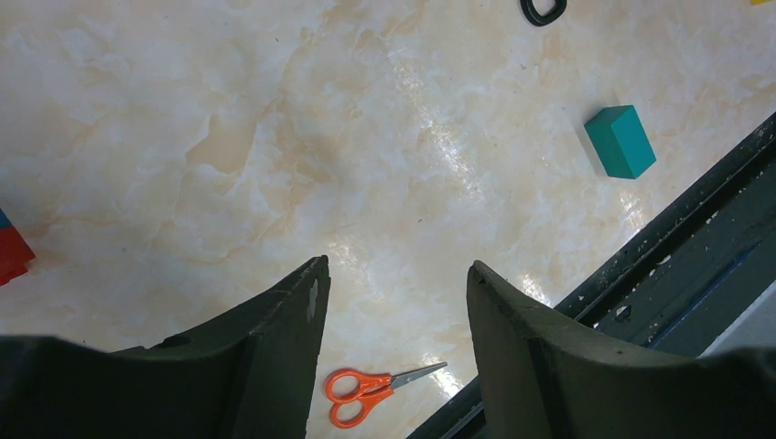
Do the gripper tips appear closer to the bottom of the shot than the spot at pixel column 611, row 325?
no
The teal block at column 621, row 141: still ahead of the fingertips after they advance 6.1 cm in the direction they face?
yes
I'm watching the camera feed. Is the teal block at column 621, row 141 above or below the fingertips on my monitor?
above
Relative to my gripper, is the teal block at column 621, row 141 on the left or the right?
right
